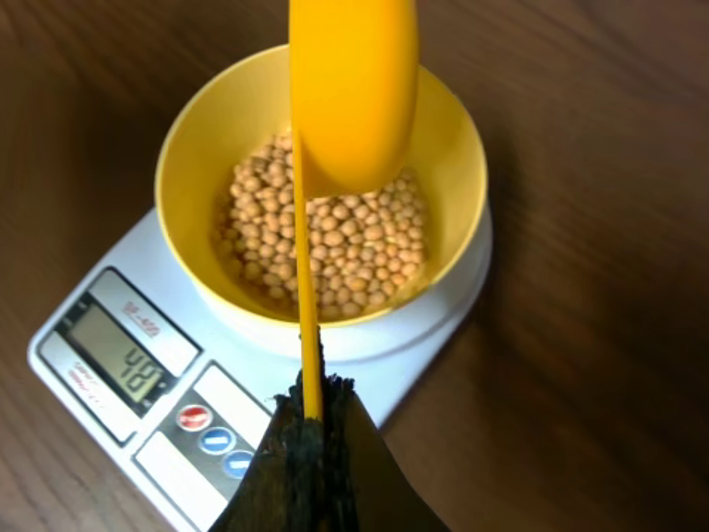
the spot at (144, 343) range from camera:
8in
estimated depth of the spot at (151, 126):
11in
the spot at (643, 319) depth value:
9in
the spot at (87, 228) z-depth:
10in
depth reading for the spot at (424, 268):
8in
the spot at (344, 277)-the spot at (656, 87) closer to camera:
The spot at (344, 277)
